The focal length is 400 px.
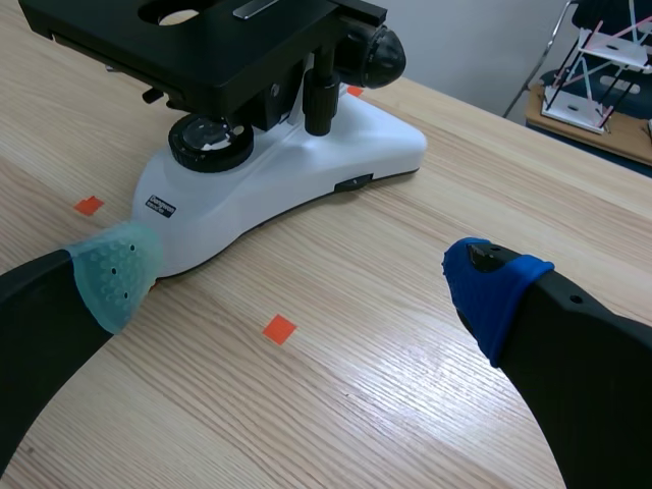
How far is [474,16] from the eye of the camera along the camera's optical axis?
1164 mm

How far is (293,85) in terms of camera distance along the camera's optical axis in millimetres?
315

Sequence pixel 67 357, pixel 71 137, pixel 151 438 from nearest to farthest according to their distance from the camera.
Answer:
pixel 67 357, pixel 151 438, pixel 71 137

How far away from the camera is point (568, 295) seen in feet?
0.27

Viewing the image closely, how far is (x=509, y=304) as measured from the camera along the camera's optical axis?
92 mm

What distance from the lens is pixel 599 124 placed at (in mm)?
1002

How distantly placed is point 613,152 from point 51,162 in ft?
3.76

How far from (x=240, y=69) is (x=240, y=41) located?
2.6 centimetres

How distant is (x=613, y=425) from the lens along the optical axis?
0.218 ft

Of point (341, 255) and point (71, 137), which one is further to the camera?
point (71, 137)

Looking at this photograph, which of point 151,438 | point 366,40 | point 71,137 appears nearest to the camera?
point 151,438

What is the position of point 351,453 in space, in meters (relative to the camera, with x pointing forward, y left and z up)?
(0.264, -0.013, -0.141)

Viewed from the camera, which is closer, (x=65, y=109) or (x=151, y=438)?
(x=151, y=438)

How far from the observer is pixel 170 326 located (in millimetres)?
303

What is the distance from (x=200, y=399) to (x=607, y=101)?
4.094 ft

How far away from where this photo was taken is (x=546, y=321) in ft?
0.27

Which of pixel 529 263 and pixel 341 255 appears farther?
pixel 341 255

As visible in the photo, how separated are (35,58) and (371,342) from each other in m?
0.53

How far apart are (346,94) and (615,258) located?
1.030 feet

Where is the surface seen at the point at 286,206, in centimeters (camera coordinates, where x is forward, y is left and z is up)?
(36.0, 4.1, 3.3)

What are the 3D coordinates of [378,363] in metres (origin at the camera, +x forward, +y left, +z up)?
(0.303, -0.035, -0.092)

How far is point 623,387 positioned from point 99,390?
0.30 m

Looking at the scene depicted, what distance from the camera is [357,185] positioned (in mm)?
388
